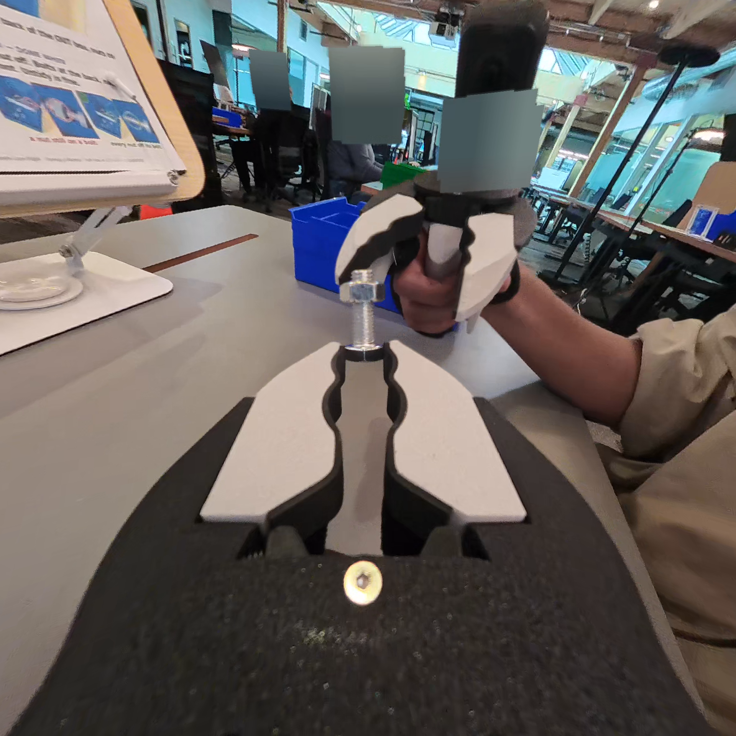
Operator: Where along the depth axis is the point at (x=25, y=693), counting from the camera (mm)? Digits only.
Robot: 126
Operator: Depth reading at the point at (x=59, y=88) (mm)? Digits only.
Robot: 252
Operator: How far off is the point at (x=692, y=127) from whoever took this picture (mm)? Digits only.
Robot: 4476
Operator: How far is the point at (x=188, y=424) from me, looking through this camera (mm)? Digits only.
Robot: 244
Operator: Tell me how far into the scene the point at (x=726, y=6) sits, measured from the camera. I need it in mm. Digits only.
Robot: 3587
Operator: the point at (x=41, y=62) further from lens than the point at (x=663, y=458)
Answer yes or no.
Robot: No.
